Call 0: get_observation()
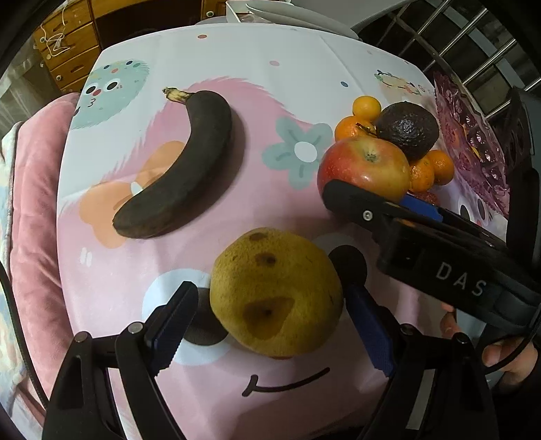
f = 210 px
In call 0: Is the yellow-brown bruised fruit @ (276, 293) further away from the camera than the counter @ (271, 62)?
no

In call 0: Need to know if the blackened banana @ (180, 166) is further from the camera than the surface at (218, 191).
no

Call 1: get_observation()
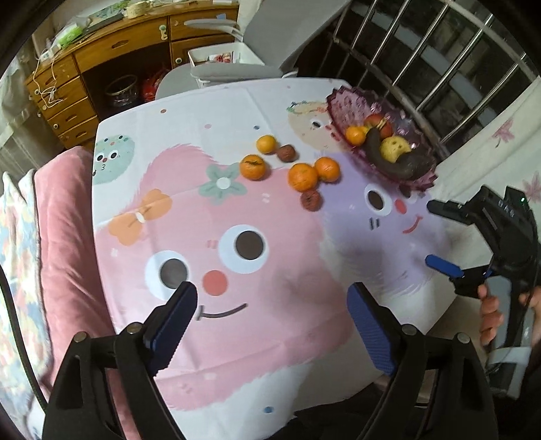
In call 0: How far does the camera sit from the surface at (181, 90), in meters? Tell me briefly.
Roughly 0.166m.

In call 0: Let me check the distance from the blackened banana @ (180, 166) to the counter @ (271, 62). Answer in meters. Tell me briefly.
~0.180m

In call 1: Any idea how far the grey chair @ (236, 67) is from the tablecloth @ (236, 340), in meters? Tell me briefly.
Approximately 0.554m.

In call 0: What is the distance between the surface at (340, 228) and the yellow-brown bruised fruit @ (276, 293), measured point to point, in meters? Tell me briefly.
Around 0.097m.

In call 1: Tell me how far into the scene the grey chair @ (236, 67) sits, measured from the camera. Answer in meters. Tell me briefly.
Around 0.417m.

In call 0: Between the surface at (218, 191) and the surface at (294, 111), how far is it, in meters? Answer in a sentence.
I get 0.109m.

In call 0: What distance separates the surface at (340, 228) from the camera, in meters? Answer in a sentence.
I'd say 0.165m.

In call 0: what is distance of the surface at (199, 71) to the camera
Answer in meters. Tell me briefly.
Roughly 0.177m.

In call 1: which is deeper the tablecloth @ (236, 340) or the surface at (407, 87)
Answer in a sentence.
I'd go with the surface at (407, 87).

